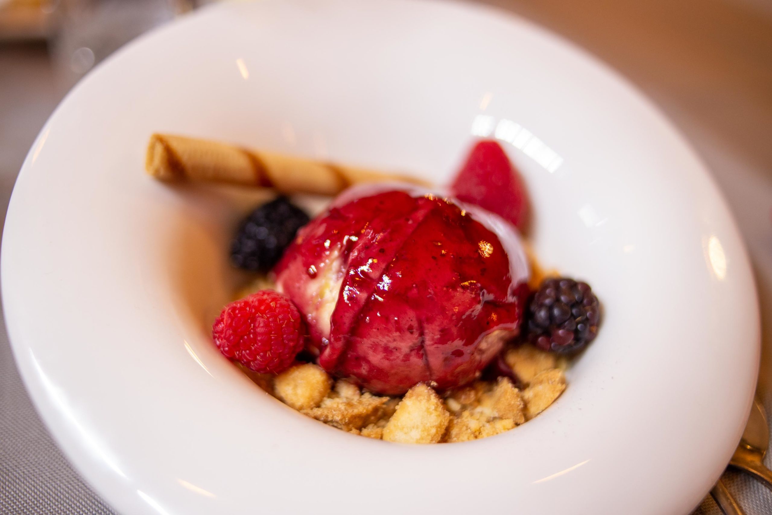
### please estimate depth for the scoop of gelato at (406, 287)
It's about 15.1 cm away.

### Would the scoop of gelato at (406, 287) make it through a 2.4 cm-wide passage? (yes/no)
no

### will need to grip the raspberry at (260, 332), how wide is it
The raspberry at (260, 332): about 2.1 cm.

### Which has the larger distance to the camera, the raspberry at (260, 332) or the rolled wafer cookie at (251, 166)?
The rolled wafer cookie is the farther one.

